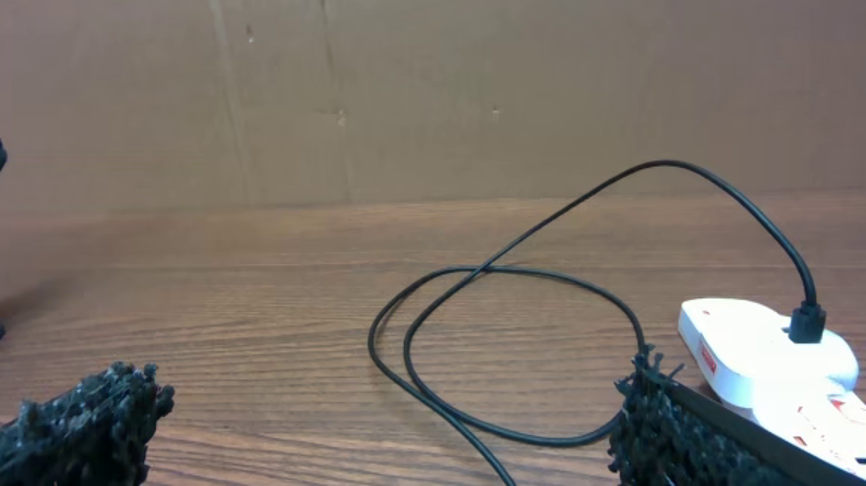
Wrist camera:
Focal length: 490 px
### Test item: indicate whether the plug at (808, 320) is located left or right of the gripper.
Right

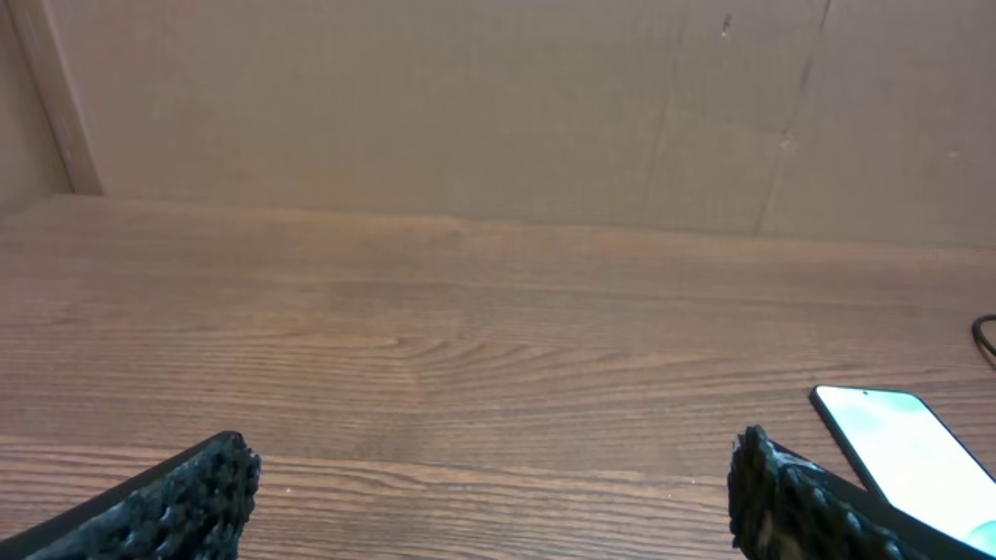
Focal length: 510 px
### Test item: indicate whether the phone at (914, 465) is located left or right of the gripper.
Right

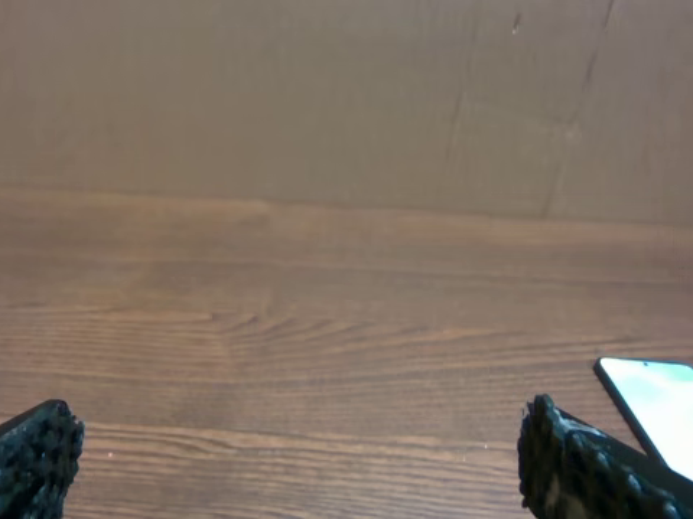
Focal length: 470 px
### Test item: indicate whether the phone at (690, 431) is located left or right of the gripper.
Right

